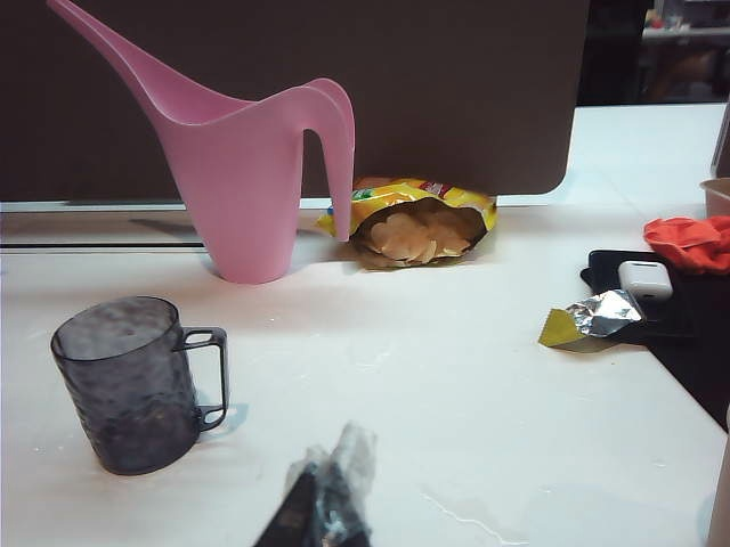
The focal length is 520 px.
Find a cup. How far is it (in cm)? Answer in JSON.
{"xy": [120, 356], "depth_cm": 31.0}
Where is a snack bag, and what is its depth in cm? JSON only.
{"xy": [408, 221], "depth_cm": 63.7}
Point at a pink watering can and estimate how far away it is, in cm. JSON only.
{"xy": [234, 150], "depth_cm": 49.8}
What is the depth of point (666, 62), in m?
3.52
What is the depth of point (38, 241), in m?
0.74
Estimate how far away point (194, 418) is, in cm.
36.6
